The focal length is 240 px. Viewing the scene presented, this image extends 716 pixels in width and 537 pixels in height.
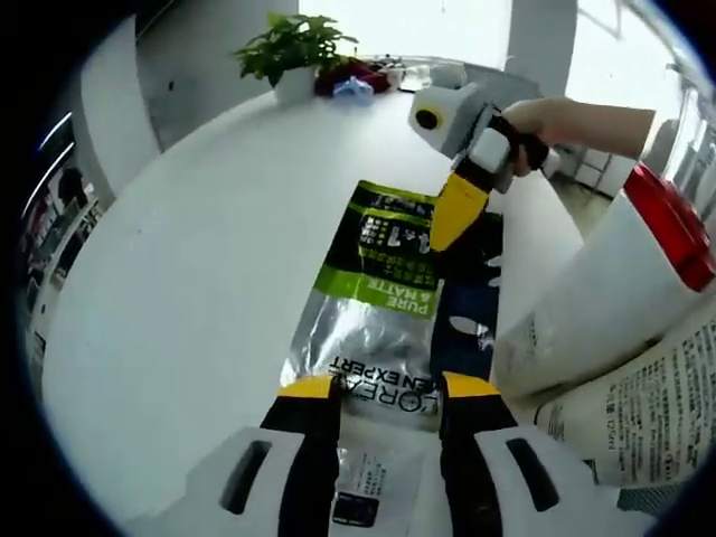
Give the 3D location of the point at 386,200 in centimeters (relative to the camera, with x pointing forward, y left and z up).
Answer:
(20.5, -0.4, 6.8)

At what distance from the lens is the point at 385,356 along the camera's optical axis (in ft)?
0.423

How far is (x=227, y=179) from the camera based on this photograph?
269mm

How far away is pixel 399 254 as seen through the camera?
6.72 inches

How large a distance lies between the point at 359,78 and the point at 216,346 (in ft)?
2.535

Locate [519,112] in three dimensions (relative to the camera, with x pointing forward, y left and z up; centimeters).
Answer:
(14.3, -12.0, 14.2)

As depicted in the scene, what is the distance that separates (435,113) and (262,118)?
1.934 feet

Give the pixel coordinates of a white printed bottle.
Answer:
(643, 414)

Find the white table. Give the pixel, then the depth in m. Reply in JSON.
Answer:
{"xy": [190, 246], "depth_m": 0.189}

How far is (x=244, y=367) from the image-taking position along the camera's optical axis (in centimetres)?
12.4

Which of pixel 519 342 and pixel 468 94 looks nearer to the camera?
pixel 519 342

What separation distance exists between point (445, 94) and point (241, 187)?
0.844 feet

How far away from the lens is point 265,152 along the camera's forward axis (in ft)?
1.030

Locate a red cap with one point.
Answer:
(669, 226)

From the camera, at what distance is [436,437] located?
10.2 cm

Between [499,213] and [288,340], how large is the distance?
21.7 centimetres

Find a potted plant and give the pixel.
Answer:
(293,45)

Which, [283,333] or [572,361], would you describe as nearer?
[572,361]

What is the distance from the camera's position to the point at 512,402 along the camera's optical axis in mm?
108

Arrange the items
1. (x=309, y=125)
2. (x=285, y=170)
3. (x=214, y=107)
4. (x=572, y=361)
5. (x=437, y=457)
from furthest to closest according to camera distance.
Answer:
(x=214, y=107) → (x=309, y=125) → (x=285, y=170) → (x=437, y=457) → (x=572, y=361)

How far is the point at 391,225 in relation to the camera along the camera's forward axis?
187 millimetres
